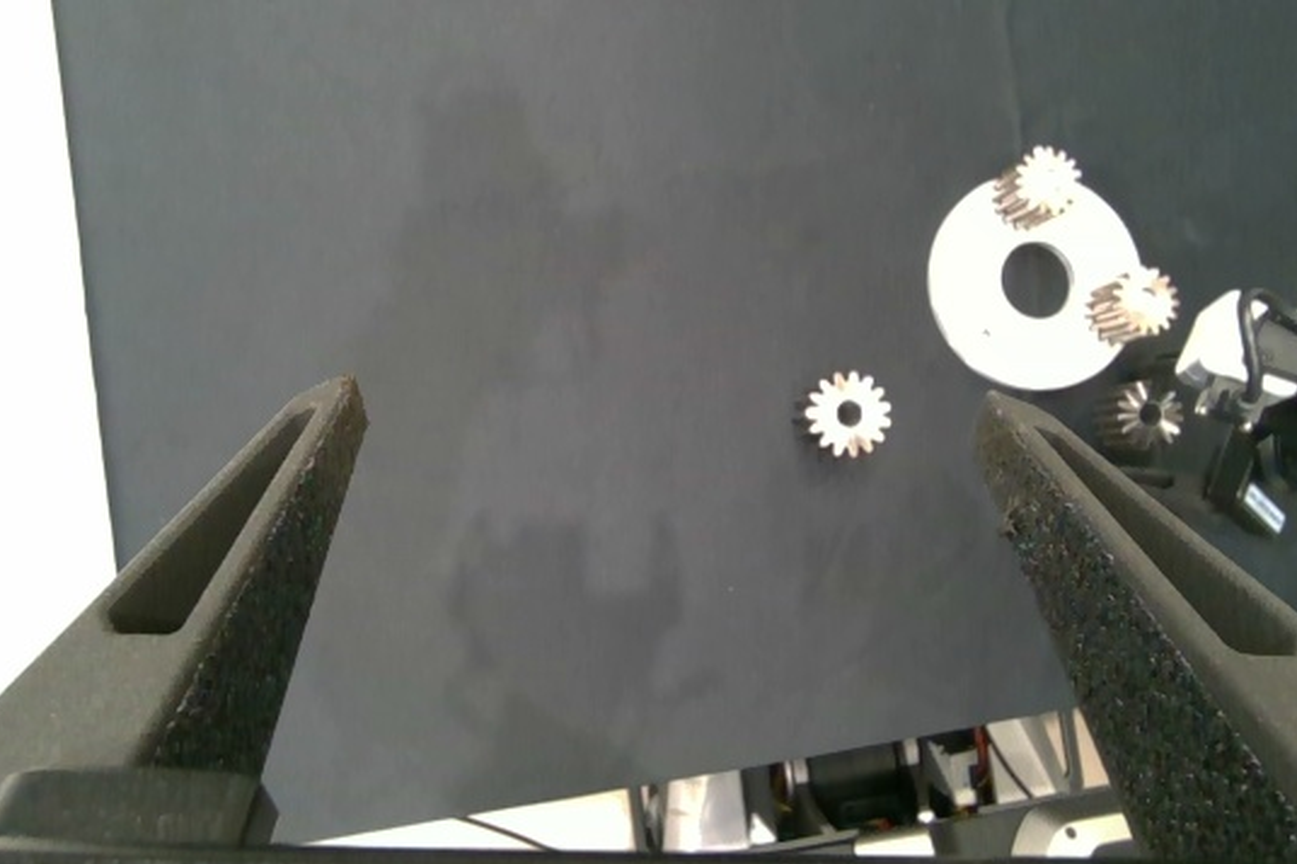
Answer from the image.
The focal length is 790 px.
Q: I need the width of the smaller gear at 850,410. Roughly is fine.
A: Approx. 50 millimetres.
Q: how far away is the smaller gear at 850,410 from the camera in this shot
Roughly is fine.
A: Approx. 467 millimetres.
